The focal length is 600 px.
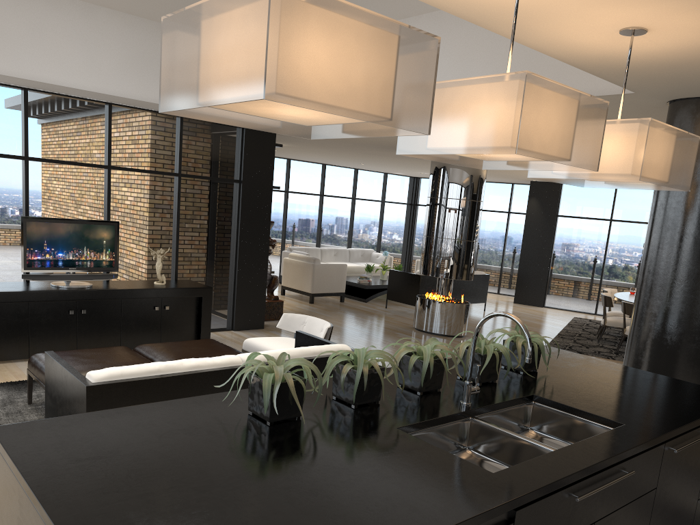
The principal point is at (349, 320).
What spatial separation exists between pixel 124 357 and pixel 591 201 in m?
11.0

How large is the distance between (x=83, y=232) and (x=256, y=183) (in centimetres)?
249

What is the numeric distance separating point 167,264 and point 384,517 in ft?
21.9

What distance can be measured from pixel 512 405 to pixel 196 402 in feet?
4.40

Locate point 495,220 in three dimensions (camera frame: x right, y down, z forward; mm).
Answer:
(3626, -2482, 14994)

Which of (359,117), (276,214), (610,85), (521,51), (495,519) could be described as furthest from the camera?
(276,214)

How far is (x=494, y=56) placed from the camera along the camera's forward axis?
481cm

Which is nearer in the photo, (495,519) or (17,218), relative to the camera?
(495,519)

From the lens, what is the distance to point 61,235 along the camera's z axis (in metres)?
6.31

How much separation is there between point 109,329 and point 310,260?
5130 millimetres

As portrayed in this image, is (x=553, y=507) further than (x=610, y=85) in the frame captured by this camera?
No

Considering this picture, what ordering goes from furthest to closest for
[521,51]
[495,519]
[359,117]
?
[521,51]
[495,519]
[359,117]

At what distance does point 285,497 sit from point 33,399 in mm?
4279

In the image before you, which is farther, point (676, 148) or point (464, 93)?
point (676, 148)

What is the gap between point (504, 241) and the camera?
14.9m

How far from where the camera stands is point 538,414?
273 cm

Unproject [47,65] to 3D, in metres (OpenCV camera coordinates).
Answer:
(-2.89, -2.44, 5.77)

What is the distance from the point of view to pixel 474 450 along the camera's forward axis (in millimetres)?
2438

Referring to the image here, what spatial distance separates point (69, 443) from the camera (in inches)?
70.4

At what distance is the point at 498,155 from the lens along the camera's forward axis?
2.31 meters

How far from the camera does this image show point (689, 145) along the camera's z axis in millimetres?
2771

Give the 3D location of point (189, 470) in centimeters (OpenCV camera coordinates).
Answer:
(-45, 42, 169)

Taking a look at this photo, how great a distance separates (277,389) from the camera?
6.66ft
